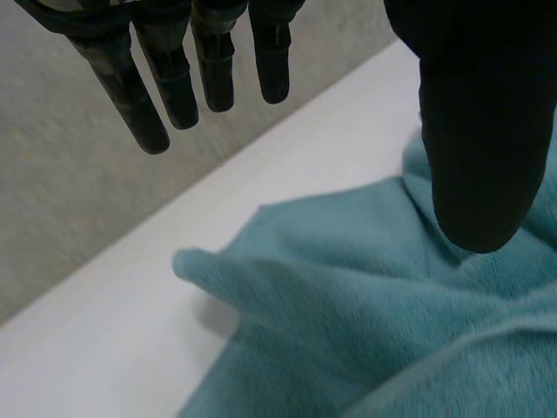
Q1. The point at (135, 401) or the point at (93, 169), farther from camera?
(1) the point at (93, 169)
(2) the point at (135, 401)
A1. 1

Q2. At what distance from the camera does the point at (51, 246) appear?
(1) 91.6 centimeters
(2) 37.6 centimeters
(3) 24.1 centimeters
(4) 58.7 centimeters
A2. 4

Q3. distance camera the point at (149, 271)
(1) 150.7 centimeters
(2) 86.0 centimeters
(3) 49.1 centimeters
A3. 3

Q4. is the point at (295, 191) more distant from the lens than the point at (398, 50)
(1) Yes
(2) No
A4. 2

